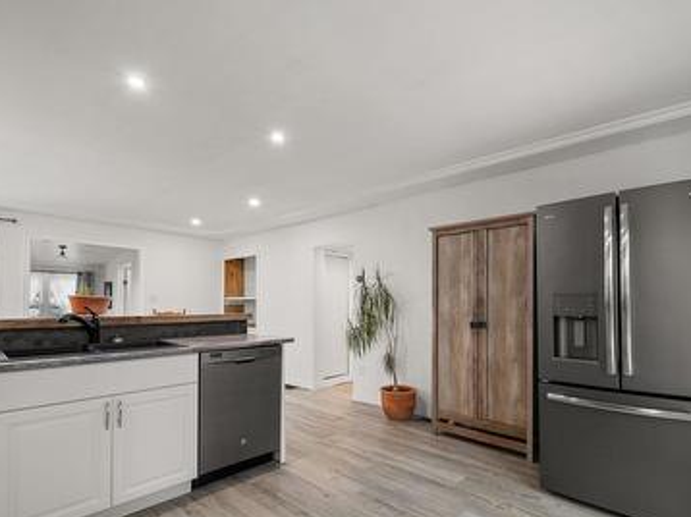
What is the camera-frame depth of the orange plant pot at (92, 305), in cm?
248.4
